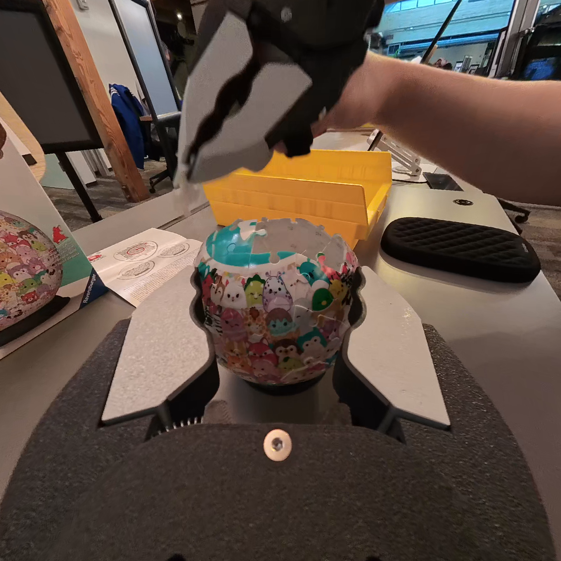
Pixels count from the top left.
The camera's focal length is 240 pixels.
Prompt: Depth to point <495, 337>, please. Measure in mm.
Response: 225 mm

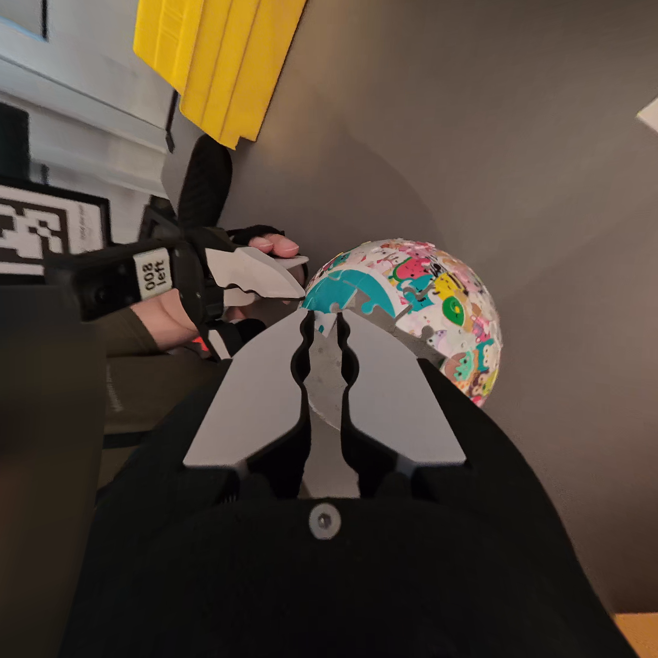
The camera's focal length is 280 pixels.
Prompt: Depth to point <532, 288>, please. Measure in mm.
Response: 186 mm

